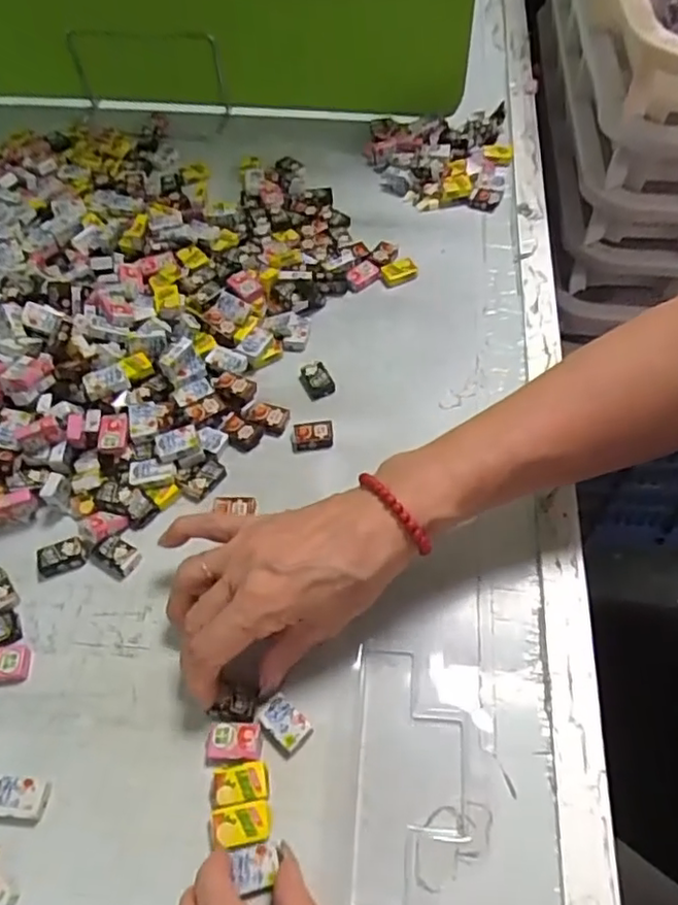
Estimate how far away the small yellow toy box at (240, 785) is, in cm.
31.2
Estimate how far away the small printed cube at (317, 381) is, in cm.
45.1
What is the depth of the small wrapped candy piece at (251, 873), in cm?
29.2
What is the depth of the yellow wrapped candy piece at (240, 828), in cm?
30.3
